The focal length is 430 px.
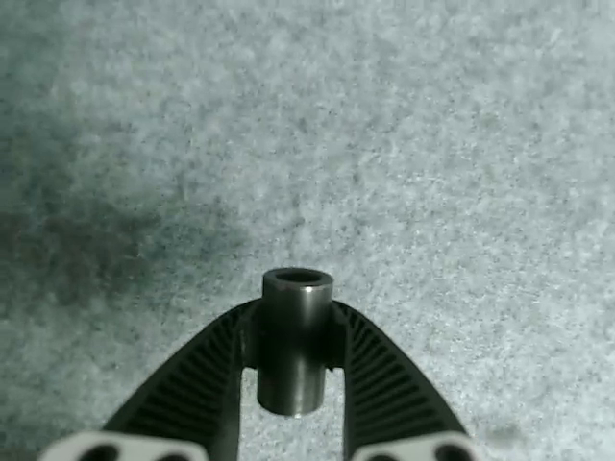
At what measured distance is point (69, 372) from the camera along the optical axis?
0.156m

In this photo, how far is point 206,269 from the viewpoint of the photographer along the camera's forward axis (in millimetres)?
166

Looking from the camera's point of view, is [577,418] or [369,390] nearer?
[369,390]

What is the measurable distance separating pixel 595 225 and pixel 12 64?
245 mm

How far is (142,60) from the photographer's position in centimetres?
16.3

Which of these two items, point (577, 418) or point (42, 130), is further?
point (577, 418)

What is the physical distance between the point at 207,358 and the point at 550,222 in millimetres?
161

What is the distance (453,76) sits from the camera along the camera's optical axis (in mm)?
185

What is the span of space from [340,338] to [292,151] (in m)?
0.085

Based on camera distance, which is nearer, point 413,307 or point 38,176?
point 38,176

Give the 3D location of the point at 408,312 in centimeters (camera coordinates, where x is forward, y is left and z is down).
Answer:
(18.0, -3.8, 3.4)

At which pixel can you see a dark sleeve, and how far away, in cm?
(295, 379), 11.6 cm

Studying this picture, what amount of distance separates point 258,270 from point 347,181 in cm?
5.1

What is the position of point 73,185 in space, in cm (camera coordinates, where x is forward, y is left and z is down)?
(15.9, 8.9, -1.6)

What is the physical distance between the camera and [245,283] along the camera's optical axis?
0.169m

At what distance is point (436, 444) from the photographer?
7.5 centimetres

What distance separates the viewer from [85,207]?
0.159 m

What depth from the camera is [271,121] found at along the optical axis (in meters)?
0.172
